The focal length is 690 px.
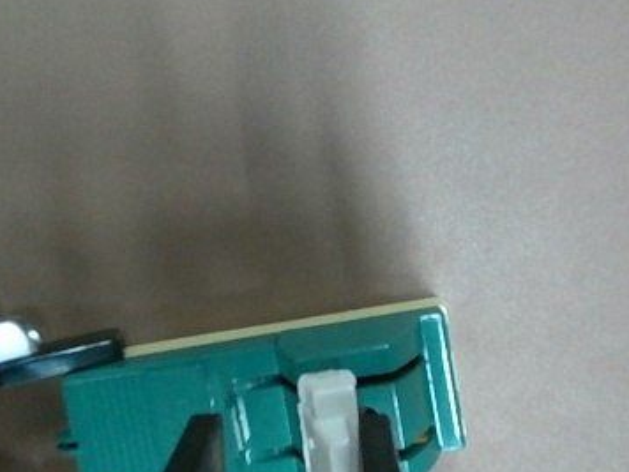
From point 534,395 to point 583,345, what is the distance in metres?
0.02

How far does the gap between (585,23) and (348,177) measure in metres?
0.10

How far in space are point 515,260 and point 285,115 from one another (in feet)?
0.30

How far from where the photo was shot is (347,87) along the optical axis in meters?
0.23

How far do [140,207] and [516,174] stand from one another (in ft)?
0.42

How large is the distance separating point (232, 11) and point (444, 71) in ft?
0.25

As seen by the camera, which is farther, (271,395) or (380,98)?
(380,98)

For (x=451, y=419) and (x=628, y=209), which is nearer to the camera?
(x=451, y=419)

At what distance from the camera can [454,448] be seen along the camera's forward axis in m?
0.21

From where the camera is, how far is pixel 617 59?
22.8cm

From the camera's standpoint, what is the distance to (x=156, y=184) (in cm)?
23.6

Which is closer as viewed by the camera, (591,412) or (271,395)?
(271,395)

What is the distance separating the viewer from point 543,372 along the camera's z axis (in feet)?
0.76

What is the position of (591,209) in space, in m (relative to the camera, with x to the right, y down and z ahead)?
(0.094, -0.009, 0.230)

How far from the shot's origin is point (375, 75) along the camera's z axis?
232mm

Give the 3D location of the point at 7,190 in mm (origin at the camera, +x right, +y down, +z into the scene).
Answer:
(-107, -16, 239)

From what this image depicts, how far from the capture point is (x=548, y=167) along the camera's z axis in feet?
0.76

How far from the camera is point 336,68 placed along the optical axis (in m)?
0.23

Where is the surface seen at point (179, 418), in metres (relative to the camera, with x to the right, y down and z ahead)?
(-0.040, 0.054, 0.206)

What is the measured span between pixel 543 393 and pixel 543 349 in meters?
0.01

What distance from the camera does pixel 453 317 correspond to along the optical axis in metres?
0.23
